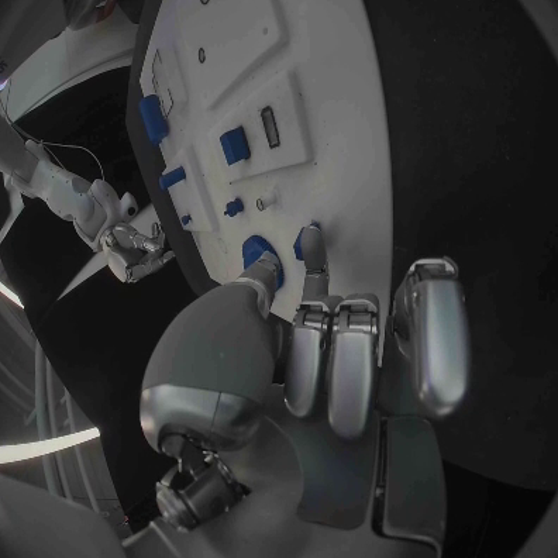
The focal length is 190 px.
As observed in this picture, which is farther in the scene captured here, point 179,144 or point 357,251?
point 179,144

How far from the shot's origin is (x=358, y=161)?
0.10 metres

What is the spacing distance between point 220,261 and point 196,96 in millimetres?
204

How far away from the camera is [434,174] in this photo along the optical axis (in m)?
0.07

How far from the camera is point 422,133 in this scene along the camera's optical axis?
2.69 inches

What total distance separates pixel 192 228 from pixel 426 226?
1.052ft

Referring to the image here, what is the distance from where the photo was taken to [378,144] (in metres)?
0.08

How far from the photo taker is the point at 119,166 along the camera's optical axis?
39.60 inches

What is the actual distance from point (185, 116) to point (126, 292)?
131.7 centimetres

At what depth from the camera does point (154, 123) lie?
0.21 meters

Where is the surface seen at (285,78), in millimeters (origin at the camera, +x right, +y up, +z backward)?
(4, 94, -88)

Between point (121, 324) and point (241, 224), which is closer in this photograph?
point (241, 224)

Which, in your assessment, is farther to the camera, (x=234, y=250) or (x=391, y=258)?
(x=234, y=250)

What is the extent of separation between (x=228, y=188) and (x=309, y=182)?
10.7cm

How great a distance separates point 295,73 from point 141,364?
1394mm

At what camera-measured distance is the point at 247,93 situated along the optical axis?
119 mm

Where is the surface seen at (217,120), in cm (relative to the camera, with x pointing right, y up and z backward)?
(-5.9, 12.3, -15.5)

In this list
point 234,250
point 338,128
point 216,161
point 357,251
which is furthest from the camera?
point 234,250

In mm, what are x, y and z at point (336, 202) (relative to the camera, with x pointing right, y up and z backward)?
(38, 41, -118)

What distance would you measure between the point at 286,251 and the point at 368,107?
12.0 cm

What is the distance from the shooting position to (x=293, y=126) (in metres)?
0.10

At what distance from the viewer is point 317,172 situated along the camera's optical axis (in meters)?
0.12

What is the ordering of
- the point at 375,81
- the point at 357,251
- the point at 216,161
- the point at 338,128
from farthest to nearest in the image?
1. the point at 216,161
2. the point at 357,251
3. the point at 338,128
4. the point at 375,81
